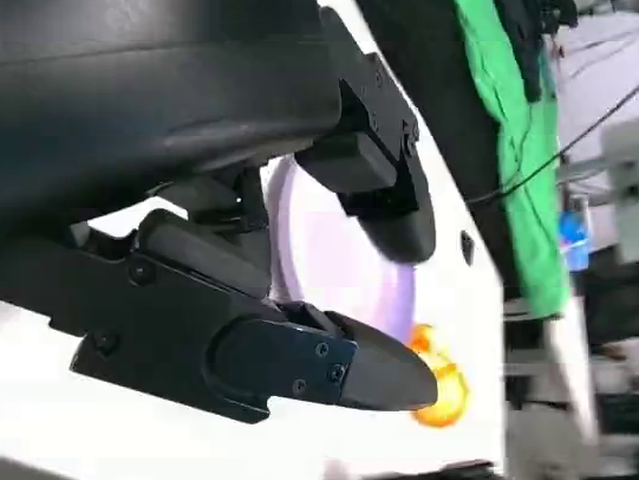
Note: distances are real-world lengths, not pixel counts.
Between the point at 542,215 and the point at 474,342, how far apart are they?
30.8cm

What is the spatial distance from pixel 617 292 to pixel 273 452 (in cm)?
187.1

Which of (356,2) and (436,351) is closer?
(436,351)

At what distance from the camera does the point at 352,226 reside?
0.42m

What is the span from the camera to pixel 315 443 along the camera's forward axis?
1.057 feet

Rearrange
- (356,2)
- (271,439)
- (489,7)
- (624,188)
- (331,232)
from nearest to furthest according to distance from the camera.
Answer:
(271,439), (331,232), (356,2), (489,7), (624,188)

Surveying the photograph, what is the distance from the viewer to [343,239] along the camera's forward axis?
40.3cm

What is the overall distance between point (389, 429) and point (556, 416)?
3.51 m

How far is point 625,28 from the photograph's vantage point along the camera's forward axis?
156.0cm

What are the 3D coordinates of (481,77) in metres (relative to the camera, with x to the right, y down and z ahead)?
(0.213, -0.215, 0.603)

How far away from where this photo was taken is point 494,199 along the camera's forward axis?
73.2 cm

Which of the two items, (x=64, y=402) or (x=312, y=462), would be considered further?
(x=312, y=462)

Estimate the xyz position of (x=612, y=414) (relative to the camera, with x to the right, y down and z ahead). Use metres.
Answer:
(2.264, 1.355, 3.402)

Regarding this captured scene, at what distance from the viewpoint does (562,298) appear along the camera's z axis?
0.84m

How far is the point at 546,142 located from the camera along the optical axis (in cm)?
100.4

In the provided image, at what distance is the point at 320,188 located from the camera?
387mm

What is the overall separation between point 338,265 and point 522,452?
3117 millimetres

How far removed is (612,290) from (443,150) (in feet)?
4.76

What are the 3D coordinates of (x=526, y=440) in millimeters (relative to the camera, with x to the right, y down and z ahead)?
(1360, 1326, 2936)

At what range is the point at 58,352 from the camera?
19.8cm

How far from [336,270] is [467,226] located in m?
0.42

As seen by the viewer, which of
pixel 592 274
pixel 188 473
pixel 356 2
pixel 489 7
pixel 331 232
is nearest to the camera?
pixel 188 473

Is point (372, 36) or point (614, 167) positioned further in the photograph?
point (614, 167)
